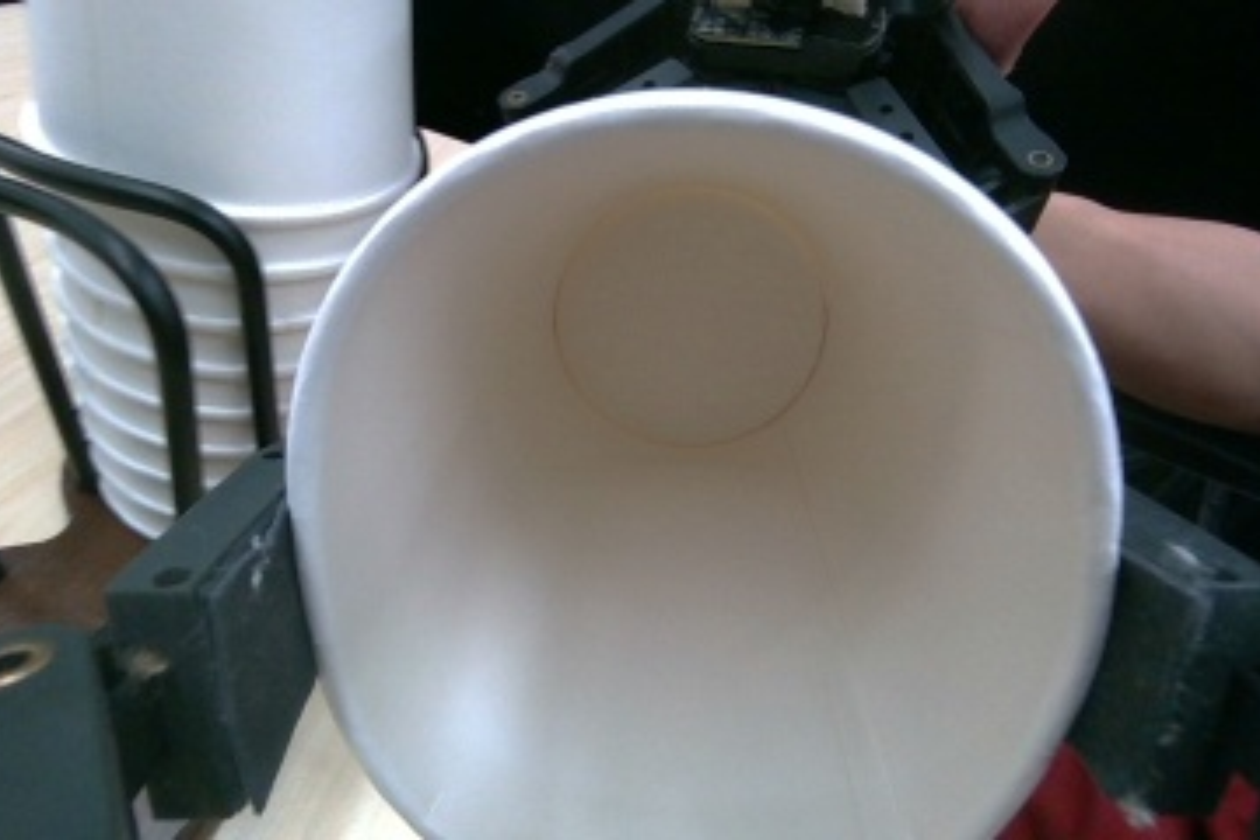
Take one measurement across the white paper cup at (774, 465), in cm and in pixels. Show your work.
Actual size ≈ 7.6 cm
Edges: (288, 465), (1118, 465)
Size in the image = 1118 - 288 = 830 px
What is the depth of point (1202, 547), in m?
0.07
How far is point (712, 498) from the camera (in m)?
0.16
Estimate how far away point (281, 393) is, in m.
0.20
